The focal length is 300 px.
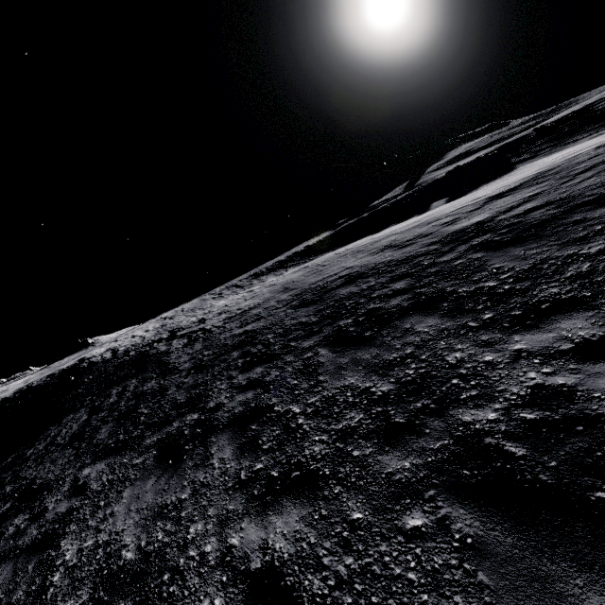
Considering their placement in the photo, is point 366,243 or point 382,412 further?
point 366,243

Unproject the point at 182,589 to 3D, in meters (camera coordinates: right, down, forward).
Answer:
(-1.28, 3.06, 3.23)

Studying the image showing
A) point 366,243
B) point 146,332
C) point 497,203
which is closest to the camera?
point 497,203

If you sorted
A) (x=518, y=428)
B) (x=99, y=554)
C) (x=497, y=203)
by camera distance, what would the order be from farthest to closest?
1. (x=497, y=203)
2. (x=99, y=554)
3. (x=518, y=428)

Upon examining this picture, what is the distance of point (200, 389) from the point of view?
317 inches

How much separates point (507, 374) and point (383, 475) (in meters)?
1.86

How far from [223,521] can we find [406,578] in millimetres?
2342

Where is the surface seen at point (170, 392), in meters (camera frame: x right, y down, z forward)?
(-3.95, 2.70, 9.05)

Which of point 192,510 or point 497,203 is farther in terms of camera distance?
point 497,203

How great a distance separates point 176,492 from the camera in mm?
4723

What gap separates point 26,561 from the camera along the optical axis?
5059mm

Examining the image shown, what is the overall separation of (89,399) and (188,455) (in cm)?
1079

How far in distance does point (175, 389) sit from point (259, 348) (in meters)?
2.93

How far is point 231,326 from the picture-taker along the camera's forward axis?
1282 centimetres

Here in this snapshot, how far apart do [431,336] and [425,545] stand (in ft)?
10.2

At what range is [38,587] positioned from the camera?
4371 millimetres

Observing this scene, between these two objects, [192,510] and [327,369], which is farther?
[327,369]

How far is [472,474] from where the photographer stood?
2.77m

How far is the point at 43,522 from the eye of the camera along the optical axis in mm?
5906

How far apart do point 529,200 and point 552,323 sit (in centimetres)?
630

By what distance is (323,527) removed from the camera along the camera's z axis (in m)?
3.06

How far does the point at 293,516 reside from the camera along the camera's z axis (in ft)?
11.0

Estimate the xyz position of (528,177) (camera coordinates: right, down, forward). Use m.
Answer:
(8.69, -4.81, 11.62)
